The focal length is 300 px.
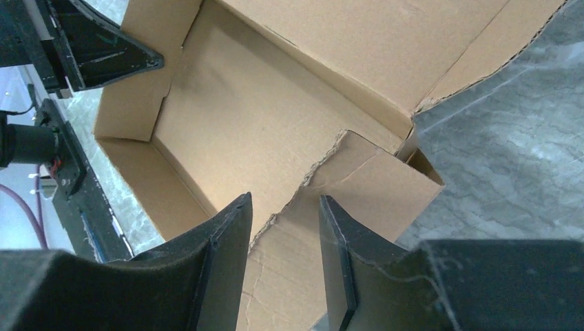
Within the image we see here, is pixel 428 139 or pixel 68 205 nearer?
pixel 428 139

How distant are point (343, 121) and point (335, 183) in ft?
0.338

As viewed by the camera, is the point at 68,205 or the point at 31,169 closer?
the point at 68,205

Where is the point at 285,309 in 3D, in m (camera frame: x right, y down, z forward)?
(-0.006, 0.077, 0.158)

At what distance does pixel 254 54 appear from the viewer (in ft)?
0.902

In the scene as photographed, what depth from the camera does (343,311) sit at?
0.076 metres

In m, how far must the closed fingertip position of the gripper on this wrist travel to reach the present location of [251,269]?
0.039

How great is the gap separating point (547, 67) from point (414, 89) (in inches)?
3.88

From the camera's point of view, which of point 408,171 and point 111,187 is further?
point 111,187

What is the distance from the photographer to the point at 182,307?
60mm

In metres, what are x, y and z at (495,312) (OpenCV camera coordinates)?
(0.020, 0.015, 0.029)

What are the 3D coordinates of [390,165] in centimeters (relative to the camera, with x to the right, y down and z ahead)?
(4.3, 0.1, 13.6)

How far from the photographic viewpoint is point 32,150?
46.6 cm

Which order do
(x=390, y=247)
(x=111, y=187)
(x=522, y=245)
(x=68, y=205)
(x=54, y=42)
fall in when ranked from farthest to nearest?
(x=68, y=205), (x=111, y=187), (x=54, y=42), (x=390, y=247), (x=522, y=245)

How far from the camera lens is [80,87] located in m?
0.260

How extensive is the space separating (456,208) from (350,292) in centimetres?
16.8

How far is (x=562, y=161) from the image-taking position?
0.174m

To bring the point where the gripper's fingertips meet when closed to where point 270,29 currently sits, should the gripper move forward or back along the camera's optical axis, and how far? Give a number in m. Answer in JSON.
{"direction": "forward", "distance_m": 0.042}

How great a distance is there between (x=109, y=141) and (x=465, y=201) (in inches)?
13.68

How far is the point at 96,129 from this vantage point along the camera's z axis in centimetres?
31.4

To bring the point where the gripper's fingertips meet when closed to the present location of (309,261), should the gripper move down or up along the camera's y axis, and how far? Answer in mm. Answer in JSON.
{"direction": "down", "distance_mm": 30}

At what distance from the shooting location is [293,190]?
255 millimetres

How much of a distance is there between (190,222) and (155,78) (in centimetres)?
15.9

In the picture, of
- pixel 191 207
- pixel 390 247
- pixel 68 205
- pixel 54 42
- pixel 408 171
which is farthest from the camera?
pixel 68 205

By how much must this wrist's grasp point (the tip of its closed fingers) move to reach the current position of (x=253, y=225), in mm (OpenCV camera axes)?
(-35, 38, 127)

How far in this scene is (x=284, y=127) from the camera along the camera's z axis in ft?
0.848

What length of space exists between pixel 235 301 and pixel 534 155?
0.626 feet
